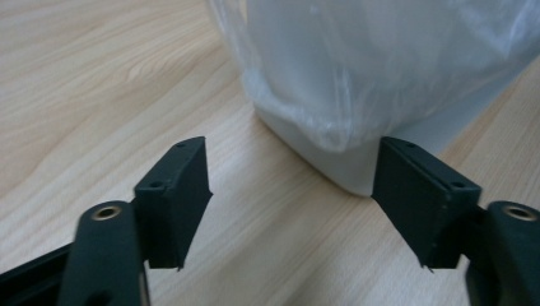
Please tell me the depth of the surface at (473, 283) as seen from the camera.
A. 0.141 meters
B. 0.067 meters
B
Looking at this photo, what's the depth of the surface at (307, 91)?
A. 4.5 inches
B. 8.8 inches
A
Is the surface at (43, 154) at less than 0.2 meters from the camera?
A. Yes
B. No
A
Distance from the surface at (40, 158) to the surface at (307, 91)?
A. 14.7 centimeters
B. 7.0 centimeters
A
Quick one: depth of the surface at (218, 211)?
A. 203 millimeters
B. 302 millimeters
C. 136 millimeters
C
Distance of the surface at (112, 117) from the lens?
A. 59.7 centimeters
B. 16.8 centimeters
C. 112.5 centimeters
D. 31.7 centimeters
B
